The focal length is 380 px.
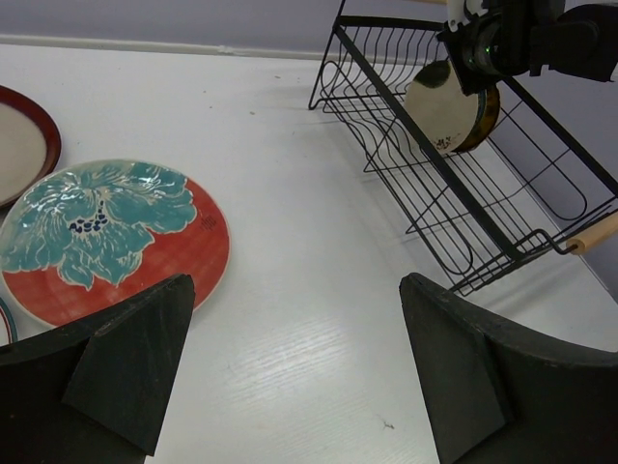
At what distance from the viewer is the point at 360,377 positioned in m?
0.421

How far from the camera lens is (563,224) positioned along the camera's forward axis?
28.91 inches

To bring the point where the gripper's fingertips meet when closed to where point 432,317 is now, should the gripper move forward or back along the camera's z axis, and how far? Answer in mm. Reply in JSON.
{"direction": "back", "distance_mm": 34}

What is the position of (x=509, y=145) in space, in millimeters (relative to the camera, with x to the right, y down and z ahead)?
(432, -201, 819)

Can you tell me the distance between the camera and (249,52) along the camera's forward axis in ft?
2.227

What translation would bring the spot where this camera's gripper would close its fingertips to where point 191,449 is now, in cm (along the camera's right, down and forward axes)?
(-10.0, 17.2, 18.2)

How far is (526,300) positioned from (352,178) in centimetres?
32.7

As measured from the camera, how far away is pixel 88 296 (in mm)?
357

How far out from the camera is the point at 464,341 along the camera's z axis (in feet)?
0.297

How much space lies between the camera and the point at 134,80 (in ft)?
1.782

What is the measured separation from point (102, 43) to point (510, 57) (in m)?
0.562

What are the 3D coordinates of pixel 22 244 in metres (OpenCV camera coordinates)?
(-0.274, 0.006, 0.354)

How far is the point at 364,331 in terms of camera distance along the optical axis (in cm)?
45.3

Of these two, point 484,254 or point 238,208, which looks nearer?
point 238,208

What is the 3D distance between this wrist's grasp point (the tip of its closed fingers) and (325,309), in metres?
0.310

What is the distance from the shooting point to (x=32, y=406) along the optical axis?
0.213 feet

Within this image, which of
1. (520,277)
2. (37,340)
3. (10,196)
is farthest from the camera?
(520,277)

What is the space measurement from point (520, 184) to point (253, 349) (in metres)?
0.642

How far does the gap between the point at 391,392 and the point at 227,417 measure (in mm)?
183

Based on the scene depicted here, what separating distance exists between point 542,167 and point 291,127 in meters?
0.531

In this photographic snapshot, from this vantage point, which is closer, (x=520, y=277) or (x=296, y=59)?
(x=520, y=277)

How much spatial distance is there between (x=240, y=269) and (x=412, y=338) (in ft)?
1.073

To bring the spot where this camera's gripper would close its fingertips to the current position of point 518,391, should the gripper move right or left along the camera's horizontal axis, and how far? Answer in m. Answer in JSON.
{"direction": "right", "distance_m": 0.043}

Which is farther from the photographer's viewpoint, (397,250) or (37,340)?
(397,250)

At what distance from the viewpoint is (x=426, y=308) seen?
12.1 centimetres

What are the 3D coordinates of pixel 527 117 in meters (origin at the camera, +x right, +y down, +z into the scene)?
(0.447, -0.248, 0.774)

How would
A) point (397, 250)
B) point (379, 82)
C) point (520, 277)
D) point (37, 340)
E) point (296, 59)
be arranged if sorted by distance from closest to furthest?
point (37, 340) < point (379, 82) < point (397, 250) < point (520, 277) < point (296, 59)
